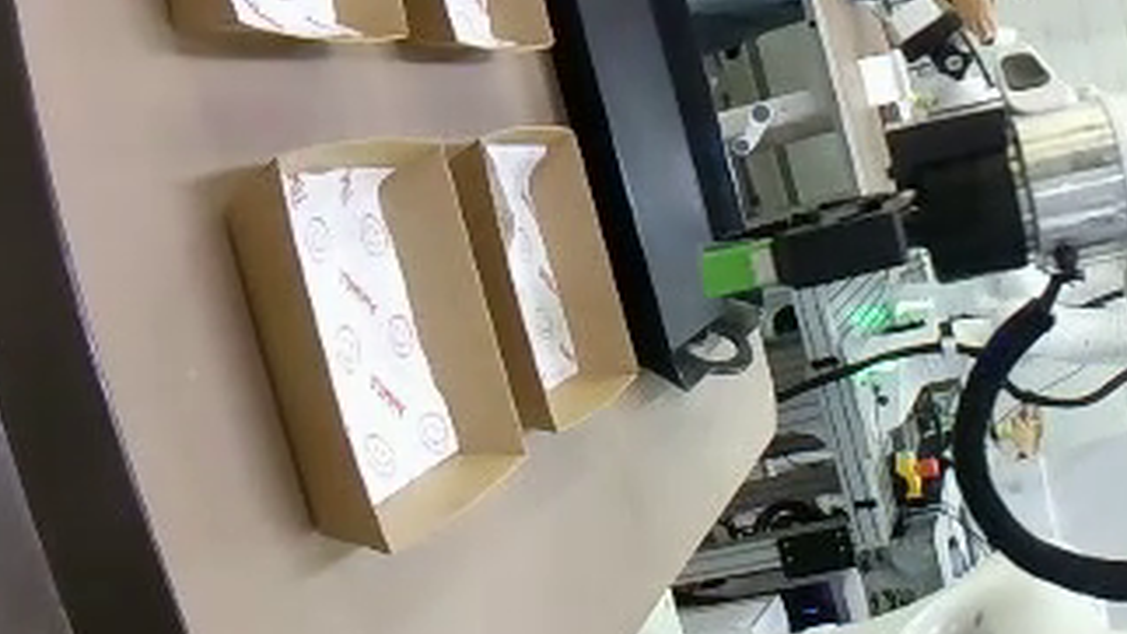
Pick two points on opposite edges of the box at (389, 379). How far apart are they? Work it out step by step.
Physical span: about 15.5 cm
Opposite edges: (326, 148), (430, 530)
Span in pixels = sqrt((430 - 326)^2 + (530 - 148)^2) = 396 px
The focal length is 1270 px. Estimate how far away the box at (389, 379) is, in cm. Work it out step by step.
Distance = focal length * physical span / span in pixels = 1270 * 15.5 / 396 = 49.7 cm
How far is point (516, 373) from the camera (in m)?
0.594
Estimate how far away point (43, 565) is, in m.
0.298
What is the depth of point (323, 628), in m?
0.423
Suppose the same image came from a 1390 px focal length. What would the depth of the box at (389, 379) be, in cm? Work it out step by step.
Distance = focal length * physical span / span in pixels = 1390 * 15.5 / 396 = 54.4 cm
